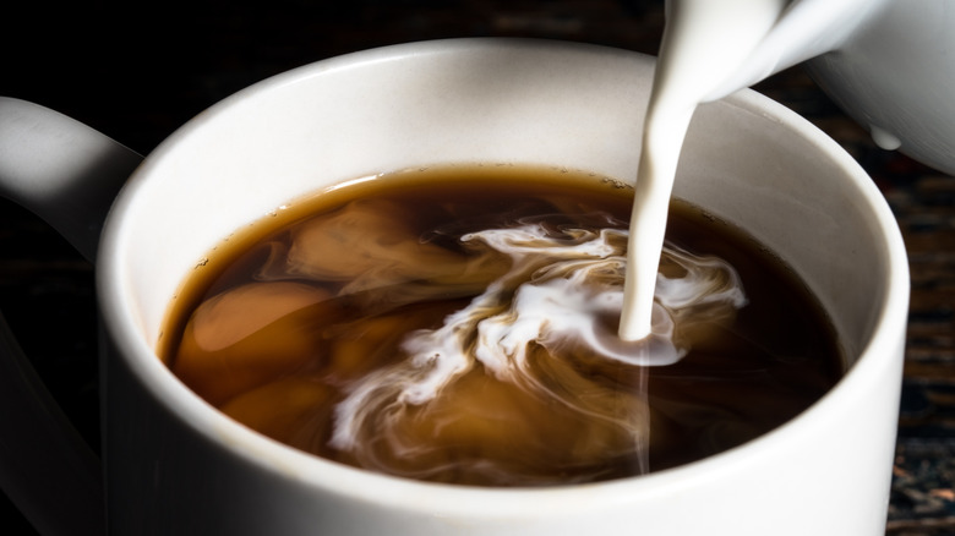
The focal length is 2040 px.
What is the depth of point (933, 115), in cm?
24.9
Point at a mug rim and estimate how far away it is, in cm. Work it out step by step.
Position in the image: (438, 491)
Edges: (114, 344), (904, 320)
Apparent size = √((904 - 114)² + (344 - 320)²) = 790 px
Physical size ≈ 8.4 cm
Distance from the camera = focal length × physical size / apparent size = 2040 × 8.4 / 790 = 21.7 cm
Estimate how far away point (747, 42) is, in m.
0.242
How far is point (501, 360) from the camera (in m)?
0.265
